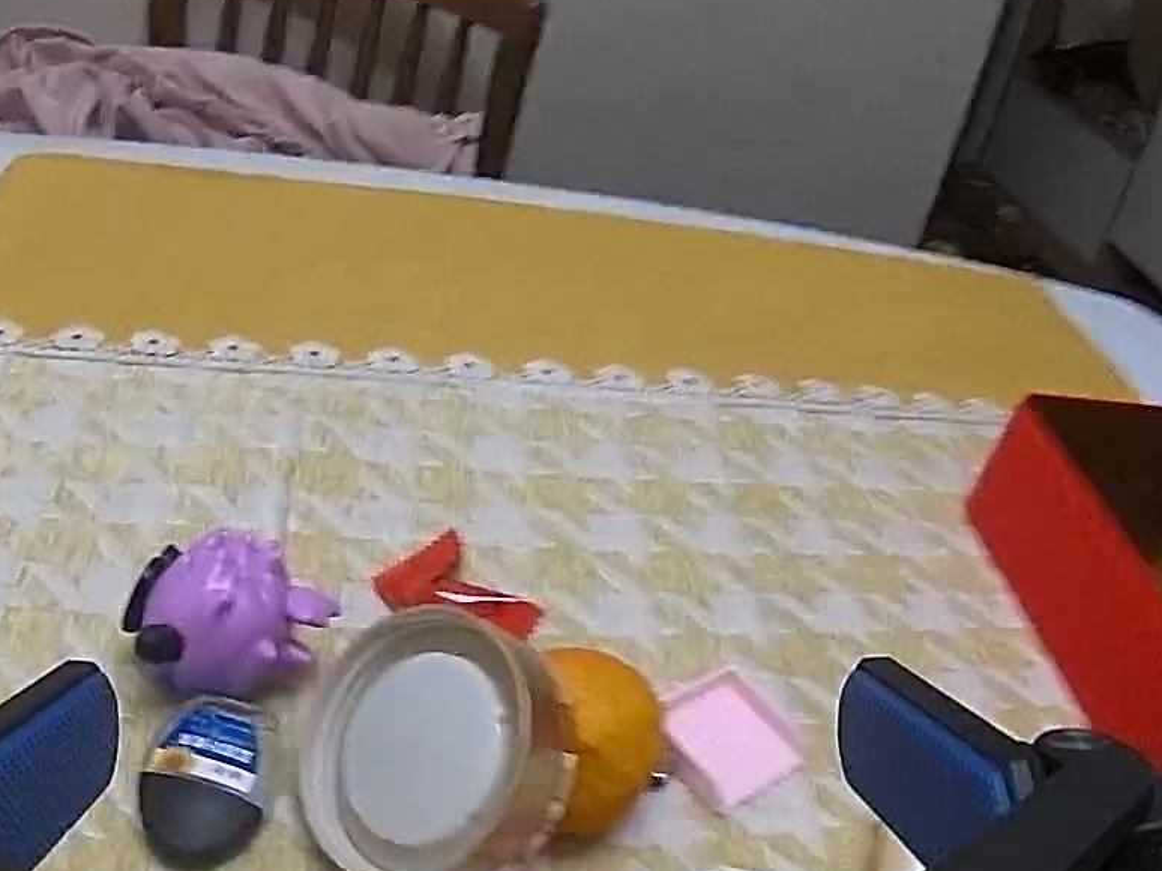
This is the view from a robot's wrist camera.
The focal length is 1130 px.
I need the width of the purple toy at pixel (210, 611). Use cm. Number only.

5.1

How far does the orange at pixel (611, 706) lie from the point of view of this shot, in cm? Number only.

30.1

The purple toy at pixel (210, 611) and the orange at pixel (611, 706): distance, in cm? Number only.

11.6

